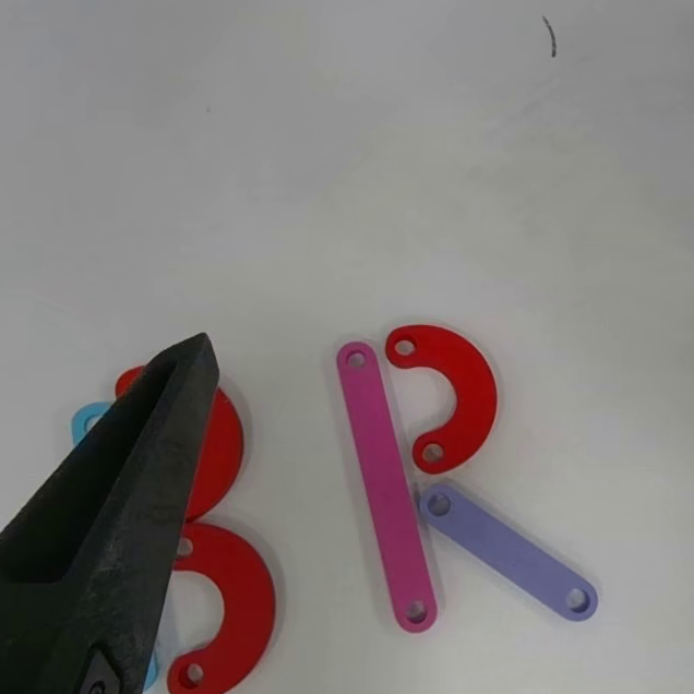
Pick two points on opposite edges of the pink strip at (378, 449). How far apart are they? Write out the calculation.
Real size ≈ 13.0 cm
Edge pixels: (353, 343), (421, 630)
Size in the image = √((421 - 353)² + (630 - 343)²) = 295 px
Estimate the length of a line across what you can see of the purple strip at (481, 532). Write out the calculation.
Real size ≈ 8.9 cm
Edge pixels: (421, 491), (593, 610)
Size in the image = √((593 - 421)² + (610 - 491)²) = 209 px
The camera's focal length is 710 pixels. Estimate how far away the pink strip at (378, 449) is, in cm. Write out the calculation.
Depth = focal length × real size / size in the image = 710 × 13.0 / 295 = 31.3 cm
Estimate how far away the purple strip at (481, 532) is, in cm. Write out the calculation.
Depth = focal length × real size / size in the image = 710 × 8.9 / 209 = 30.2 cm
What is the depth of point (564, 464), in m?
0.319
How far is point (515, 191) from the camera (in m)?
0.356
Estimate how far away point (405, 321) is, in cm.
33.4
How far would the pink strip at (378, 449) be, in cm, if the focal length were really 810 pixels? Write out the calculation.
Depth = focal length × real size / size in the image = 810 × 13.0 / 295 = 35.7 cm
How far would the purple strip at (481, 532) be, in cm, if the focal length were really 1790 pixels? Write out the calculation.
Depth = focal length × real size / size in the image = 1790 × 8.9 / 209 = 76.2 cm
